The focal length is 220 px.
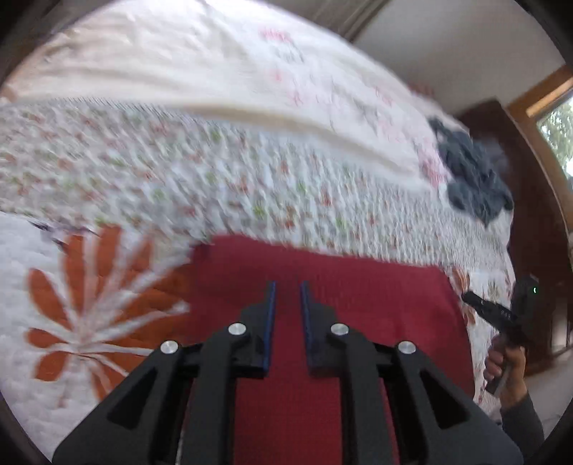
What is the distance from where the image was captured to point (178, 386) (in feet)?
0.181

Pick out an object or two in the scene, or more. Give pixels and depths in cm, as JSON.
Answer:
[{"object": "quilt", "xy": [107, 186], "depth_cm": 14.2}, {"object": "red knit garment", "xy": [322, 286], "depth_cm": 21.8}]

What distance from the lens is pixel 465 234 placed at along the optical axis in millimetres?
472

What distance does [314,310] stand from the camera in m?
0.096

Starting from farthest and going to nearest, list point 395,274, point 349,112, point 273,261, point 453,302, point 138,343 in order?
point 349,112 → point 453,302 → point 395,274 → point 273,261 → point 138,343

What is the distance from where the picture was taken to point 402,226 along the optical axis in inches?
13.60

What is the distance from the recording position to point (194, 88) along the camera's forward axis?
0.233m

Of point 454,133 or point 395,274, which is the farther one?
point 454,133

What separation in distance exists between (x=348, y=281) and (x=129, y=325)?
0.219 meters

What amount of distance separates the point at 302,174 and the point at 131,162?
0.637 ft

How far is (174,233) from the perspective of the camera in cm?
16.6

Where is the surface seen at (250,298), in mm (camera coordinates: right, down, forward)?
(-32, 53, 179)

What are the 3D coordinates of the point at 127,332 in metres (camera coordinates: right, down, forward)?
(-0.116, 0.069, 0.116)

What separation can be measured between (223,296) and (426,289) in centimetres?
32.4

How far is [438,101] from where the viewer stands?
1.301 meters

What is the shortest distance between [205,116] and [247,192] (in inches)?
4.66

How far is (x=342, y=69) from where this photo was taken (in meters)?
0.520

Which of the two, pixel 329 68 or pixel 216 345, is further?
pixel 329 68
